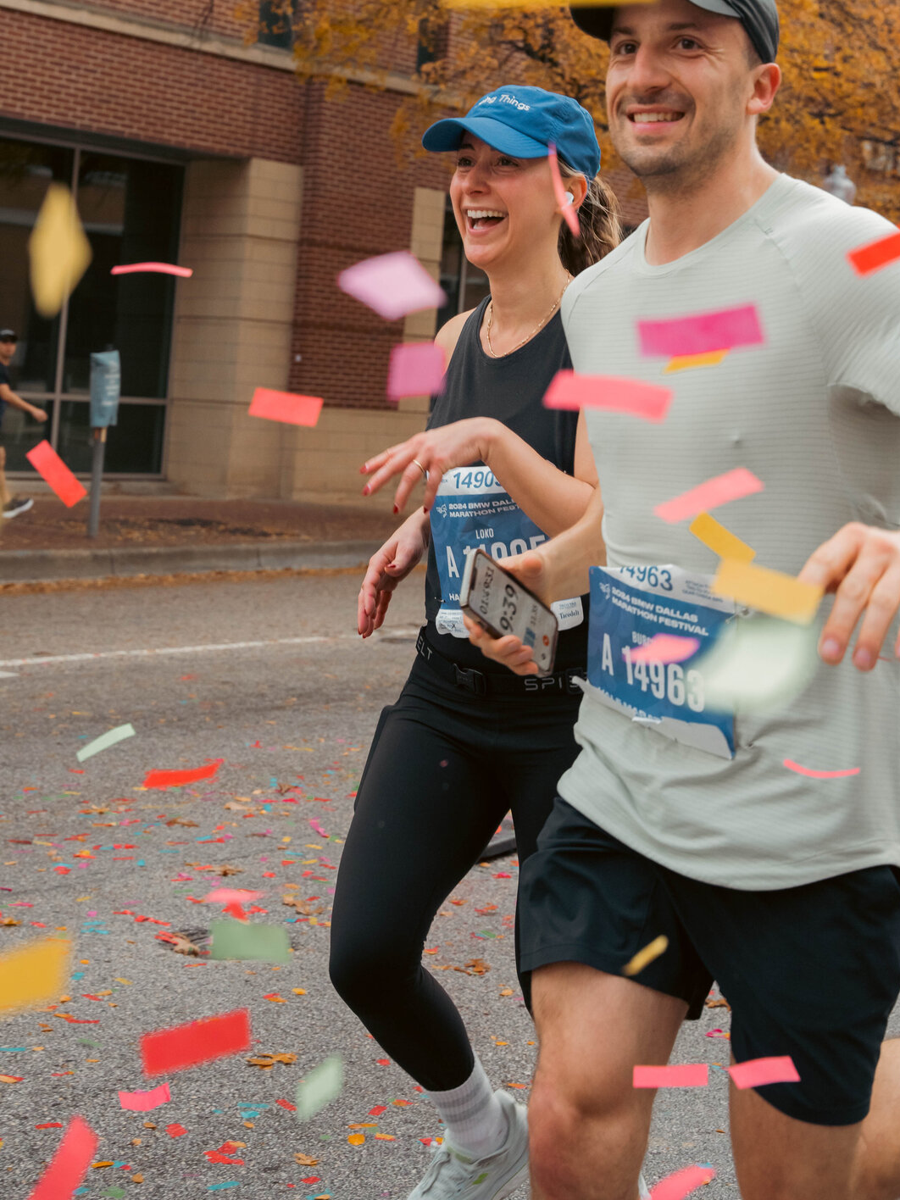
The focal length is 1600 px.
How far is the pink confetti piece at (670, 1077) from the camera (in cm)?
230.1
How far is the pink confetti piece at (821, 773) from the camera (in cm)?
219.9
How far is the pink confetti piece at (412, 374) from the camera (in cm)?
356.2
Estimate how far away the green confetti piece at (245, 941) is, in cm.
452.0
